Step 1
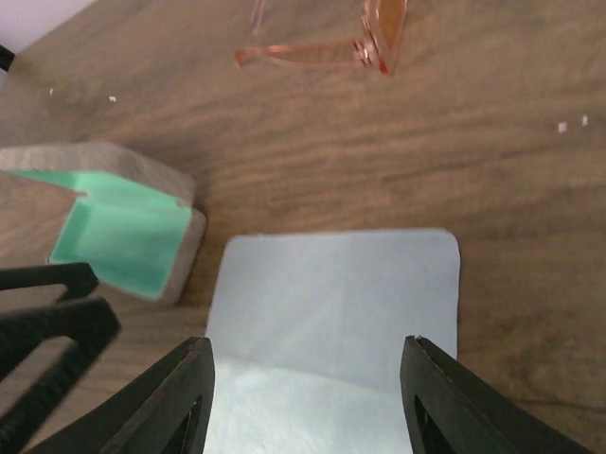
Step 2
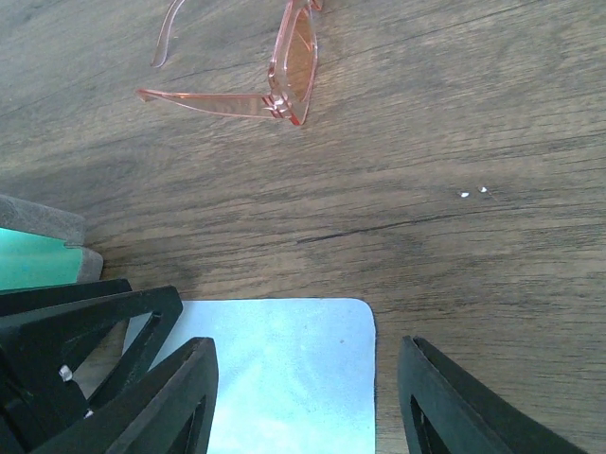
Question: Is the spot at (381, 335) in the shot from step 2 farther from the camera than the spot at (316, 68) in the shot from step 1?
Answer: no

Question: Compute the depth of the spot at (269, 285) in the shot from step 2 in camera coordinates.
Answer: 18.7 centimetres

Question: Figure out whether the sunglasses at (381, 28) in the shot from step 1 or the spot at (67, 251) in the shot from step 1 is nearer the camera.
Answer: the sunglasses at (381, 28) in the shot from step 1

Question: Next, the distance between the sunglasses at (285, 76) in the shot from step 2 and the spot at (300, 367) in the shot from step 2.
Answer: 14.2 centimetres

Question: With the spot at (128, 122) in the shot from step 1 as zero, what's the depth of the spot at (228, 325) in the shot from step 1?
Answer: -15.0 centimetres

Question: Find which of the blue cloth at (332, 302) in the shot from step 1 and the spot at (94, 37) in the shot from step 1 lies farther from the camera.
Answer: the spot at (94, 37) in the shot from step 1

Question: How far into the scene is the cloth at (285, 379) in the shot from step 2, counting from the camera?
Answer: 16.8 centimetres

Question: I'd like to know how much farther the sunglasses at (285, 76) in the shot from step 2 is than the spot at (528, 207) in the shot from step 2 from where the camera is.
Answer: 3.1 centimetres

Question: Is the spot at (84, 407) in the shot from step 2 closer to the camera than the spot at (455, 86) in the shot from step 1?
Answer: yes

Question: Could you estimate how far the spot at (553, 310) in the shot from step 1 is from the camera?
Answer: 14.0 centimetres

